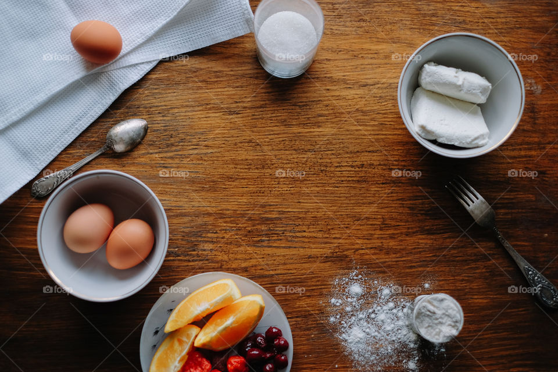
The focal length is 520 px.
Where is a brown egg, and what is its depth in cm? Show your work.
Pixel: (96, 41)
Endpoints: (71, 32), (121, 50)
Size in pixels = sqrt((121 - 71)^2 + (50 - 32)^2) = 53 px
True size ≈ 5.6 cm
Depth = focal length * true size / size in pixels = 520 * 5.6 / 53 = 54.9 cm
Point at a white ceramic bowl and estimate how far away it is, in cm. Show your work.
Pixel: (96, 264)
Endpoints: (77, 296), (124, 173)
Size in pixels = sqrt((124 - 77)^2 + (296 - 173)^2) = 132 px
True size ≈ 12.8 cm
Depth = focal length * true size / size in pixels = 520 * 12.8 / 132 = 50.4 cm
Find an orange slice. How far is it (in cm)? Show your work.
Pixel: (203, 303)
Endpoints: (164, 326), (235, 284)
Size in pixels = sqrt((235 - 164)^2 + (326 - 284)^2) = 82 px
True size ≈ 8.2 cm
Depth = focal length * true size / size in pixels = 520 * 8.2 / 82 = 52.0 cm
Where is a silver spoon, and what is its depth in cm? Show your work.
Pixel: (113, 143)
Endpoints: (31, 194), (146, 122)
Size in pixels = sqrt((146 - 31)^2 + (194 - 122)^2) = 136 px
True size ≈ 14.7 cm
Depth = focal length * true size / size in pixels = 520 * 14.7 / 136 = 56.2 cm
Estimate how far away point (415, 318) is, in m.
0.555
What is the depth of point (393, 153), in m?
0.585
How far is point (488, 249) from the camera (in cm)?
58.7
